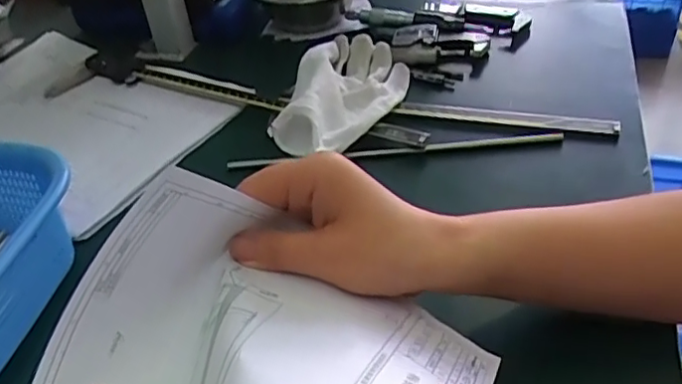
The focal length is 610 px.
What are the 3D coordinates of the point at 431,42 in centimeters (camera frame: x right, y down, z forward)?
(8.2, -13.4, 55.0)

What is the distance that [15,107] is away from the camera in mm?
564

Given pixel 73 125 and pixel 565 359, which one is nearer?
pixel 565 359

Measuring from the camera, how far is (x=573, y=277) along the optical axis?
12.17 inches

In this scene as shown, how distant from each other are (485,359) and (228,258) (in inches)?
5.29

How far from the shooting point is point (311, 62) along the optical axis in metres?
0.502

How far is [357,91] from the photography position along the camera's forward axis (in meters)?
0.505

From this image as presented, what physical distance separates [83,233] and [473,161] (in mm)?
293

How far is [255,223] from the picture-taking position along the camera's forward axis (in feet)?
1.001

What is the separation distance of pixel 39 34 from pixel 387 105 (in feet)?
1.315

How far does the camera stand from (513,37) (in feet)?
1.880

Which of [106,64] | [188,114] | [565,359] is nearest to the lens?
[565,359]

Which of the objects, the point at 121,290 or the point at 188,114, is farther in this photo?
the point at 188,114

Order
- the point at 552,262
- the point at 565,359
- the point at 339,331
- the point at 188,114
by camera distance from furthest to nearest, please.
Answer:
the point at 188,114, the point at 565,359, the point at 552,262, the point at 339,331

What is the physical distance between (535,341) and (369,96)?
241 mm

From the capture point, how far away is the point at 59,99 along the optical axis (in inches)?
22.58

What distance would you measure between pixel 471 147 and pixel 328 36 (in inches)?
8.03

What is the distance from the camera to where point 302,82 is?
1.630 ft

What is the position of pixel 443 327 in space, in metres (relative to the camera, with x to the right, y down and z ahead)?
(0.051, 0.067, 0.303)

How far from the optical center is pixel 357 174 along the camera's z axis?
29.5 centimetres

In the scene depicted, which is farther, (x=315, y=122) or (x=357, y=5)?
(x=357, y=5)

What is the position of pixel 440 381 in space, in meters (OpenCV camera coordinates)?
(0.042, 0.079, 0.255)

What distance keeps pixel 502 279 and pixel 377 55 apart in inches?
11.68
